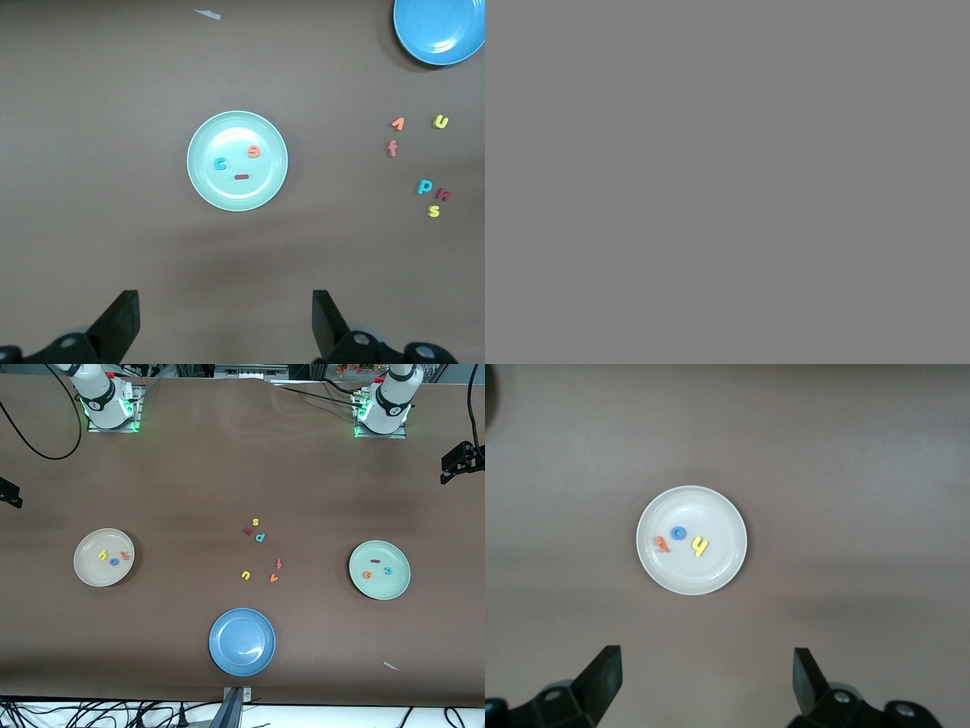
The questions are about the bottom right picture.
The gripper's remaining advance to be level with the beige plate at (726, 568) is 0.38m.
